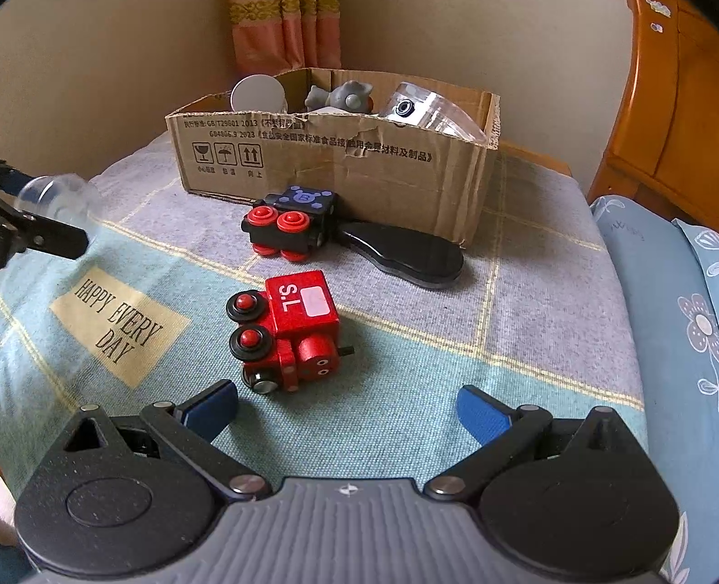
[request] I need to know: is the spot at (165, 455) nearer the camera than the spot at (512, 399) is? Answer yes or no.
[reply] Yes.
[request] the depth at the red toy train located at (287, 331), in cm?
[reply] 14.2
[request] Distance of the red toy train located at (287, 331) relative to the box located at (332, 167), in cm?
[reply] 12.2
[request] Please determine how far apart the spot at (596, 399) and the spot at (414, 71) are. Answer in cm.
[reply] 93.5
